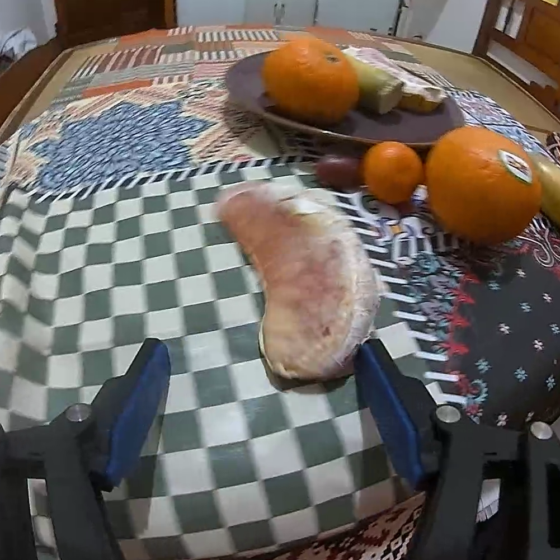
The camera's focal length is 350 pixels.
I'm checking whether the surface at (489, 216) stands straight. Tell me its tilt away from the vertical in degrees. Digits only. 4
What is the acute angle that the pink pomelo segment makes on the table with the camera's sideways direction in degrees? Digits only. 71
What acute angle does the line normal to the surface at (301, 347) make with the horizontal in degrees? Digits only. 61
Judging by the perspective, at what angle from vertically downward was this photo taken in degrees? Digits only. 37
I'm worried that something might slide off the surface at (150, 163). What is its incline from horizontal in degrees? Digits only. 0
